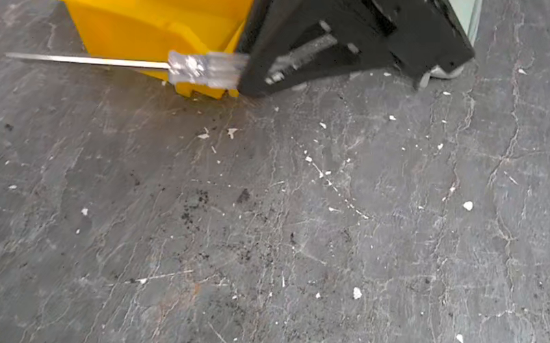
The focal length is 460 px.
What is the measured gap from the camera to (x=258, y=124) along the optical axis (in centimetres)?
41.1

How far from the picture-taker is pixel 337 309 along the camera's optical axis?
0.315 m

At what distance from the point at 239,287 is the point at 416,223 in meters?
0.142

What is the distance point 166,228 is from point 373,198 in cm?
16.3

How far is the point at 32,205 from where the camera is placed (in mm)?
376

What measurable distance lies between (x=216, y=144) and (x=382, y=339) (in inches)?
7.95

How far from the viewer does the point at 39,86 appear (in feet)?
1.482

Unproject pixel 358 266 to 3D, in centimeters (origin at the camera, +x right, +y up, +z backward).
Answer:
(6.1, -6.5, -33.2)

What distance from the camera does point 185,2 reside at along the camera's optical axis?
0.474 m

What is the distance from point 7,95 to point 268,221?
0.286 m

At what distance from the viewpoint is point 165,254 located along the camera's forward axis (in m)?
0.346

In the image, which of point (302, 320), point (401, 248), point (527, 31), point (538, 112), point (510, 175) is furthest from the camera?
point (527, 31)

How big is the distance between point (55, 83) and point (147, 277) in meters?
0.227

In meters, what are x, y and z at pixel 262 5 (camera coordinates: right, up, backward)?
(-0.006, 0.072, -0.216)

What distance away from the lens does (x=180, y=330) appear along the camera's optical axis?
0.313 m

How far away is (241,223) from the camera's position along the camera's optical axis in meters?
0.357

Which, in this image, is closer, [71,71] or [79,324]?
[79,324]

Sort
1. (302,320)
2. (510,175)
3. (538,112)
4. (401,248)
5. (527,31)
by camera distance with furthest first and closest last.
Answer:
(527,31)
(538,112)
(510,175)
(401,248)
(302,320)

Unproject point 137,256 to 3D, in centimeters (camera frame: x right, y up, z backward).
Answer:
(-10.2, -6.0, -34.6)

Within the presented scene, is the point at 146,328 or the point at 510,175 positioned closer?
the point at 146,328

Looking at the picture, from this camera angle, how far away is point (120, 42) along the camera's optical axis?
421 millimetres

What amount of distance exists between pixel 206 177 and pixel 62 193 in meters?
0.118
